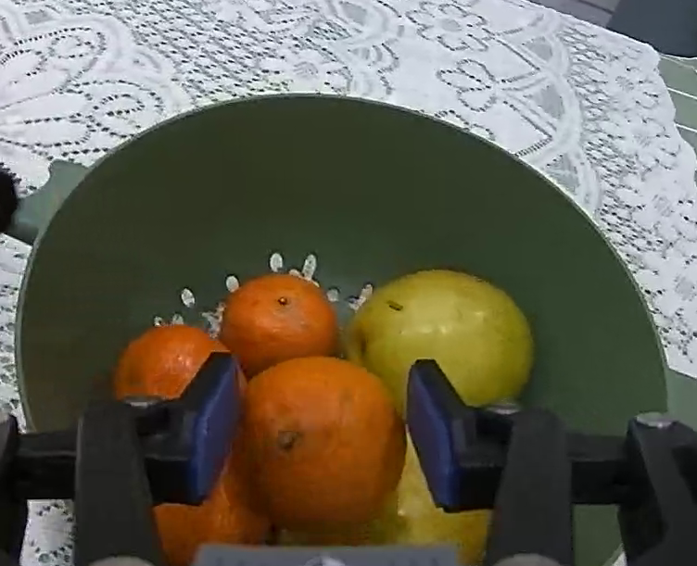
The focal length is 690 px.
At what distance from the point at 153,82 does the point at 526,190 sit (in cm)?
21.9

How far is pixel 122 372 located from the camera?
21.2cm

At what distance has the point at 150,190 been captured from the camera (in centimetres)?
22.8

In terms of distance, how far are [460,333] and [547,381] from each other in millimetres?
46

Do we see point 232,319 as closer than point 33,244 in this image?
No

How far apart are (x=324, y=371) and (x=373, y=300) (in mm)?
95

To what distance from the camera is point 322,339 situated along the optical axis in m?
0.243

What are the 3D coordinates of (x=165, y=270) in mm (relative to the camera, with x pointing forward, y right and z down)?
(252, -68, -4)

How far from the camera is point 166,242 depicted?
24.5cm

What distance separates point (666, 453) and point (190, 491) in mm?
65

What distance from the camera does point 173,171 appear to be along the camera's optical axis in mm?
233

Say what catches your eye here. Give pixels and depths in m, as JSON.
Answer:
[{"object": "yellow pear", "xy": [438, 338], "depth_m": 0.226}, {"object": "orange", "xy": [323, 452], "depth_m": 0.138}, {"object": "green colander bowl", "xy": [337, 124], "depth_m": 0.254}]

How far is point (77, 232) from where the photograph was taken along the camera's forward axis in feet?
0.656

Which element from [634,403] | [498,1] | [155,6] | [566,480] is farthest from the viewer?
[498,1]

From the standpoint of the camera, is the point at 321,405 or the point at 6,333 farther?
the point at 6,333

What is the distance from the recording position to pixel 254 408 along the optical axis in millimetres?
144

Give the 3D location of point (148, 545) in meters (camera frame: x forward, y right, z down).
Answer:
(0.064, -0.019, 0.026)

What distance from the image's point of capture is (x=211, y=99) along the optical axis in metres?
0.363
